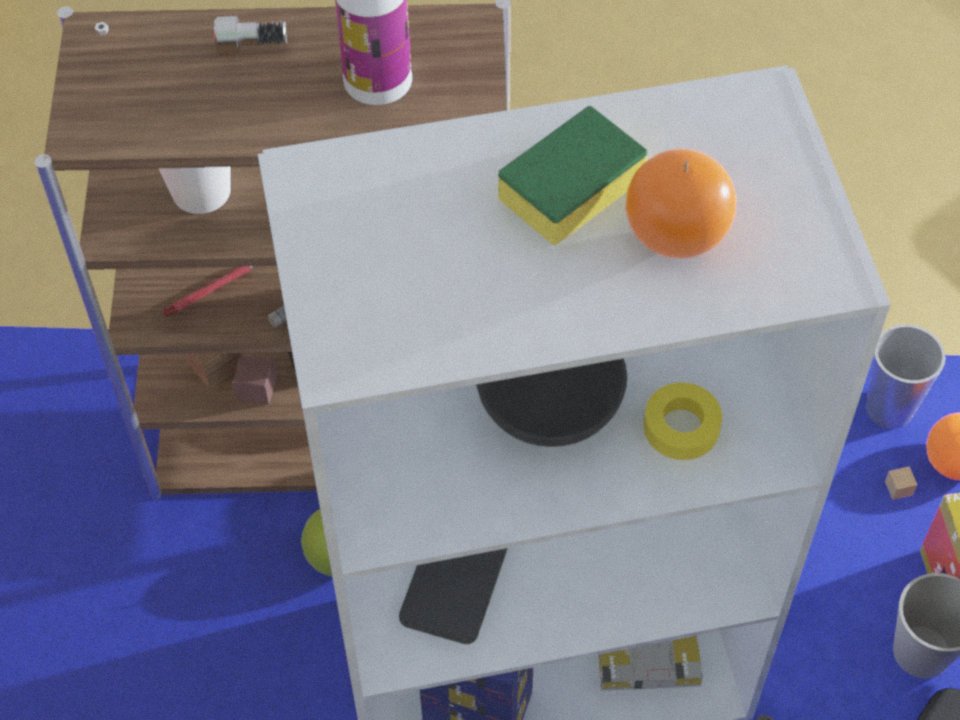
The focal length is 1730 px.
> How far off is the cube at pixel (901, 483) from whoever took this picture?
187cm
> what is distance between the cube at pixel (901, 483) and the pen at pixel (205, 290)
77cm
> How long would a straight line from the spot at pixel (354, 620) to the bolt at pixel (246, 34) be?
52cm
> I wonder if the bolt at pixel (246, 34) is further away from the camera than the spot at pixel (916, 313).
no
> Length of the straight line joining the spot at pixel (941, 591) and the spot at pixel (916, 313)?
129cm
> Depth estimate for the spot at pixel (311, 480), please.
189cm
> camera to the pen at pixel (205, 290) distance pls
168cm
